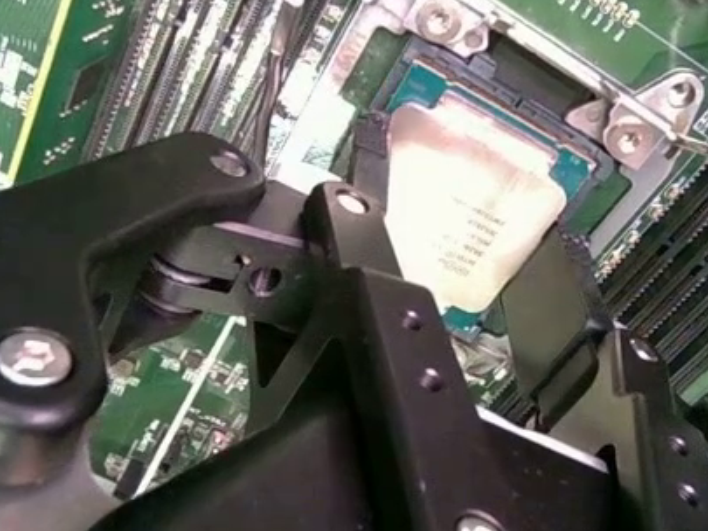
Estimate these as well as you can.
Question: Along the optical axis, what's the offset from the spot at pixel (359, 521) to the spot at pixel (189, 355)? Report lengths in millimetres. Roughly is fine. Format: JSON
Answer: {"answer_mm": 129}

Question: Check whether the distance from the camera to the cpu at pixel (472, 213) exceeds 90mm. Format: JSON
Answer: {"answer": true}

Question: Is the gap between the camera and the spot at pixel (360, 402) smaller than 120mm? Format: JSON
Answer: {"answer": true}

Question: How far does the camera sit from the spot at pixel (684, 44)? Report lengths in millimetres. Roughly is fine. Format: JSON
Answer: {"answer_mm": 133}

Question: Of the spot at pixel (677, 311) and the spot at pixel (521, 468), which has the smaller depth? Format: JSON
Answer: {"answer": "spot at pixel (521, 468)"}

Question: What's the z-distance of the spot at pixel (16, 198) from the camera? Report lengths in millimetres. Roughly is fine. Format: JSON
Answer: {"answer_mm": 82}

